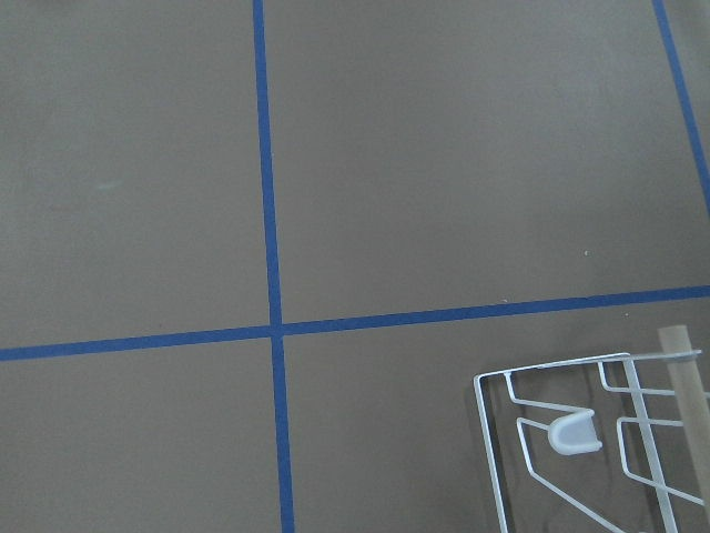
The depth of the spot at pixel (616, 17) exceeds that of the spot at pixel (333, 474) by 101 millimetres.
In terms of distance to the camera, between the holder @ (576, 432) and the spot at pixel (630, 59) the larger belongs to the spot at pixel (630, 59).
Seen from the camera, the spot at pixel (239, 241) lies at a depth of 455 millimetres.
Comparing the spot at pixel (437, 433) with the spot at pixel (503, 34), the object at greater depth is the spot at pixel (503, 34).
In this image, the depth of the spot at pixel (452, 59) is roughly 500 millimetres.
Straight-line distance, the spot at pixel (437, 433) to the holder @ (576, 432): 164 millimetres.
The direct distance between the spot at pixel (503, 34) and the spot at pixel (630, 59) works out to 127 millimetres.
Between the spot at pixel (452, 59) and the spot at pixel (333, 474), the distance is 394 millimetres.
